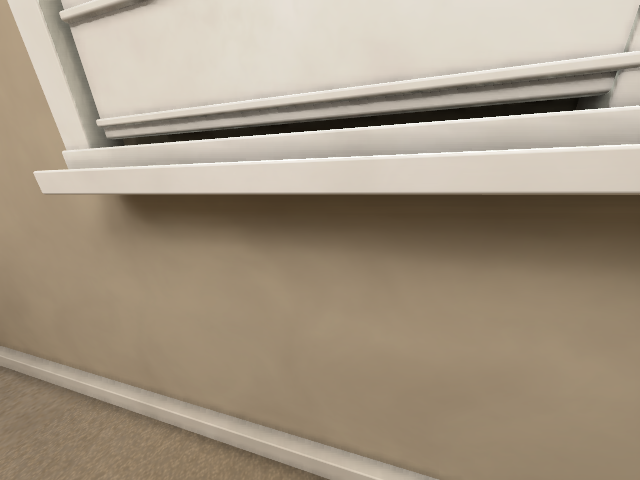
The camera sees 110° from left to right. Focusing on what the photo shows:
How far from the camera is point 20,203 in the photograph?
0.756m

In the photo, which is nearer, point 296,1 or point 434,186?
point 434,186

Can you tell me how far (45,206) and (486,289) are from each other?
1254 millimetres

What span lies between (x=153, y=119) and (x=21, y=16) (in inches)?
11.89

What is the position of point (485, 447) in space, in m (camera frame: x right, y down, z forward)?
(0.421, 0.528, 0.577)

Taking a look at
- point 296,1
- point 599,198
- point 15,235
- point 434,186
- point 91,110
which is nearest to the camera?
point 434,186

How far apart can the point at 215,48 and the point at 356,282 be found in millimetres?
508

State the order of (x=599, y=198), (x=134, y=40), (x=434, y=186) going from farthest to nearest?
(x=134, y=40) > (x=599, y=198) > (x=434, y=186)

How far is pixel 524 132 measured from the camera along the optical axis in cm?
28.1

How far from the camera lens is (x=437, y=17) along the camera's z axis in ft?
0.960

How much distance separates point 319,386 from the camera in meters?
0.666

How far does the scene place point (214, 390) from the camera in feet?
2.708

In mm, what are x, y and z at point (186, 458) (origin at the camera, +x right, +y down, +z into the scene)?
(-478, 782, 811)

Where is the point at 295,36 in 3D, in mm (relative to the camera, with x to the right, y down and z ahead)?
(-37, -307, 342)

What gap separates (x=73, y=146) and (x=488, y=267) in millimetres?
908

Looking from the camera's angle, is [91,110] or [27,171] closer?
[91,110]

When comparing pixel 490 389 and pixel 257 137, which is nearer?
pixel 257 137

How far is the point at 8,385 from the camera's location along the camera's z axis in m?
1.118

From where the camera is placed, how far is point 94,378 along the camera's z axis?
1.032m

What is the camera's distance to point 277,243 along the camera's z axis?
53.6 centimetres

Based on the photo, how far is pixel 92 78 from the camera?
46.1 centimetres

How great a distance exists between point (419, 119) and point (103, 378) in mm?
1561

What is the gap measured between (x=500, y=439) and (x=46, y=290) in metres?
1.604
